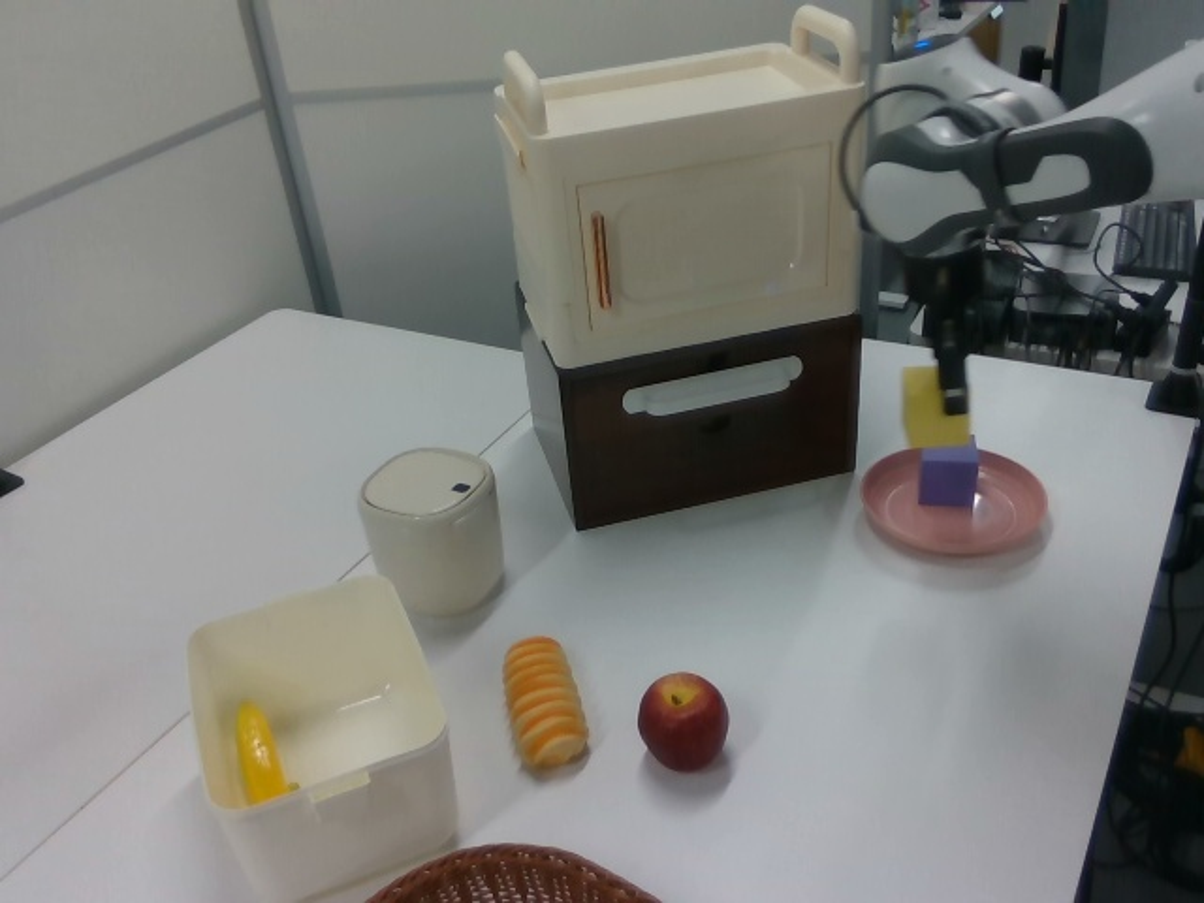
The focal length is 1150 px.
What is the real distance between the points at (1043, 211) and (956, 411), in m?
0.365
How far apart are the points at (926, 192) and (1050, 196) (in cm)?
10.6
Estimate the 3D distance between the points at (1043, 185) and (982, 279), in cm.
28.9
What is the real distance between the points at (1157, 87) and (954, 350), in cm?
36.6
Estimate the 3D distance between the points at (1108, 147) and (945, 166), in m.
0.134
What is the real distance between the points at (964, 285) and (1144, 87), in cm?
33.6
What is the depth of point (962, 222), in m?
0.870
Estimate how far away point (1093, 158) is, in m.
0.754
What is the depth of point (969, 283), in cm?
106.5
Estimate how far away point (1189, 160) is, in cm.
72.6
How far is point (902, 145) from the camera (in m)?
0.891
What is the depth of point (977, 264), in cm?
106.2
